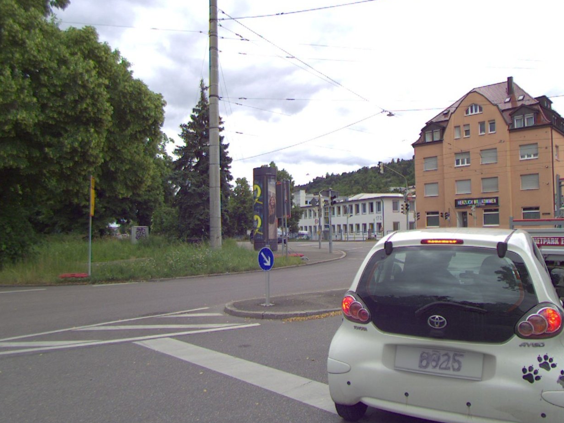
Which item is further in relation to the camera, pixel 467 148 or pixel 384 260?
pixel 467 148

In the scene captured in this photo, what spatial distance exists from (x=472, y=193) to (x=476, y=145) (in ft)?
17.5

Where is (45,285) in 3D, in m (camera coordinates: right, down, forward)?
(-6.85, 2.06, 13.04)

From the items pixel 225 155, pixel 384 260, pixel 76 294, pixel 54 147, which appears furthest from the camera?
pixel 225 155

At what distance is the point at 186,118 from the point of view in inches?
1312

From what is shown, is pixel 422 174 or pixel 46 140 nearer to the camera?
pixel 46 140

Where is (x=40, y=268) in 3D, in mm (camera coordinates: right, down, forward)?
(-8040, 1839, 15017)

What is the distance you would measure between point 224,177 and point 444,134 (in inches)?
1302

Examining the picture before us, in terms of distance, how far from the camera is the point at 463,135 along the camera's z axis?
53094 mm

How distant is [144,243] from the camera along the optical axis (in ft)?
95.9

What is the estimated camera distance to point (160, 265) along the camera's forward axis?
16669 millimetres

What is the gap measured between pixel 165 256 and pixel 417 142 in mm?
45408

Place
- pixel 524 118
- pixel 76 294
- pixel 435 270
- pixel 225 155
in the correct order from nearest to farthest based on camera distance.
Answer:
pixel 435 270 → pixel 76 294 → pixel 225 155 → pixel 524 118

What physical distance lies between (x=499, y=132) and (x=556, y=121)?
8314 mm

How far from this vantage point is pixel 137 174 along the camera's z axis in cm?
1940

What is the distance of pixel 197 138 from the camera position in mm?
32184

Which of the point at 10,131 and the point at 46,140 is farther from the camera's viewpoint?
the point at 46,140

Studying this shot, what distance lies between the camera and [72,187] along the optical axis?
1707 centimetres

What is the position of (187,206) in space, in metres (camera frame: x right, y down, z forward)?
(-6.57, -0.34, 31.20)

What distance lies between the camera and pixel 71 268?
16.6m

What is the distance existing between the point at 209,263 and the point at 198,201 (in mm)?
14868

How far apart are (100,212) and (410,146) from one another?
3897cm

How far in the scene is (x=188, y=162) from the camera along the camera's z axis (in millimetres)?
31990
